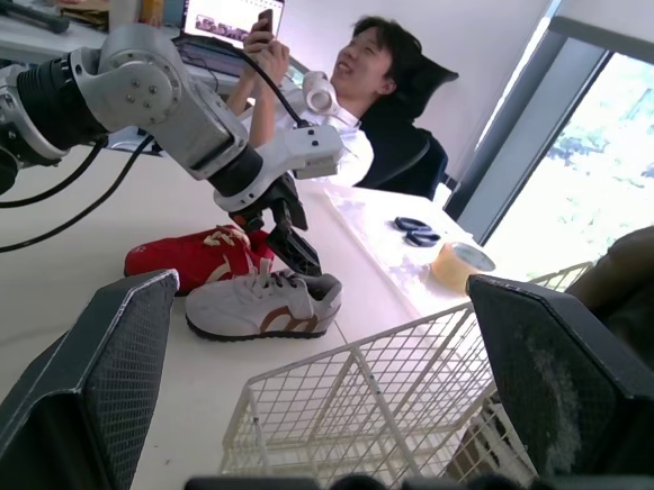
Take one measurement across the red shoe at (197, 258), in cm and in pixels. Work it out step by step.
Real size ≈ 5.0 cm
Endpoints: (191, 235), (204, 283)
Size in pixels = √((204 - 191)² + (283 - 235)²) = 50 px
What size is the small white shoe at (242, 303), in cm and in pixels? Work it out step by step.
Real size ≈ 14.4 cm
Endpoints: (186, 306), (340, 300)
Size in pixels = √((340 - 186)² + (306 - 300)²) = 154 px
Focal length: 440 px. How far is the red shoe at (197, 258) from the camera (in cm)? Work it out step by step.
Distance = focal length · real size / size in pixels = 440 · 5.0 / 50 = 44.0 cm
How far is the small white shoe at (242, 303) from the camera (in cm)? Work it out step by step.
Distance = focal length · real size / size in pixels = 440 · 14.4 / 154 = 41.1 cm
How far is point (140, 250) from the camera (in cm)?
42.0
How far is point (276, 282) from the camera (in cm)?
40.6
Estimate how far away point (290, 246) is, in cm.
40.8
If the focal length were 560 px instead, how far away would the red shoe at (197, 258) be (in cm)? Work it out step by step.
Distance = focal length · real size / size in pixels = 560 · 5.0 / 50 = 56.0 cm
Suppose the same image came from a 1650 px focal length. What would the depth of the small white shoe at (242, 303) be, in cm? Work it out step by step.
Distance = focal length · real size / size in pixels = 1650 · 14.4 / 154 = 154.3 cm
